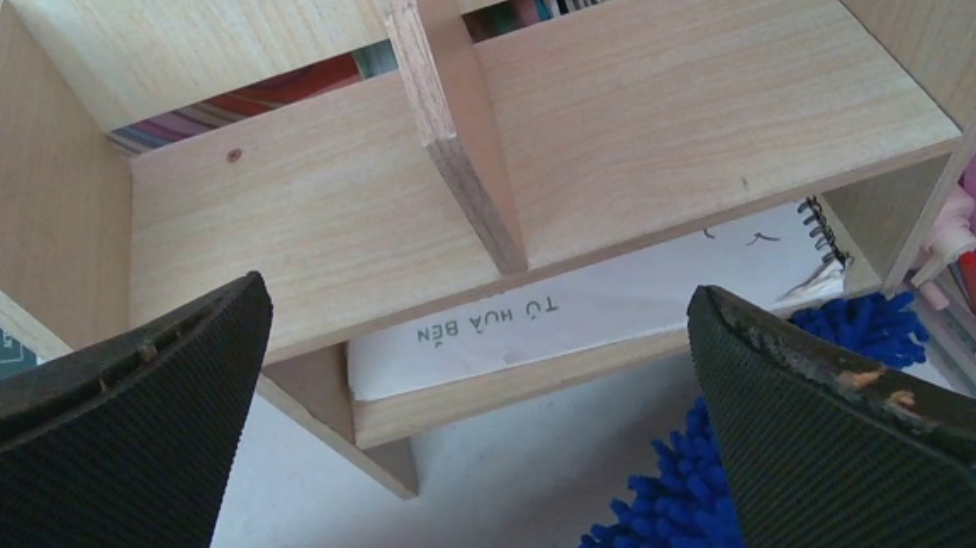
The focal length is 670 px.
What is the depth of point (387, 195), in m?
0.314
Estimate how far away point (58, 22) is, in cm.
29.0
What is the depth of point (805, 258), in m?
0.368
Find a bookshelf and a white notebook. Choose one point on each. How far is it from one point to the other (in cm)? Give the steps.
Bookshelf: at (722, 92), depth ≈ 30.8 cm
White notebook: at (764, 257), depth ≈ 37.3 cm
Gap across the image ≈ 9.2 cm
Depth gap = 37.3 − 30.8 = 6.5 cm
Distance = √(gap across the image² + depth gap²) = √(9.2² + 6.5²) = 11.3 cm
